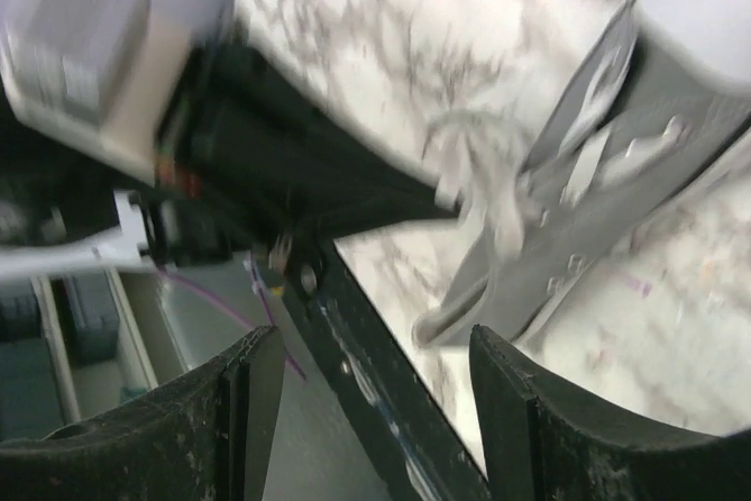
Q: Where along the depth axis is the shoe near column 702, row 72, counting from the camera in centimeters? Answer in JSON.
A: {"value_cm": 18.9}
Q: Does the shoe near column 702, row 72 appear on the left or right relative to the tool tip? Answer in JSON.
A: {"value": "right"}
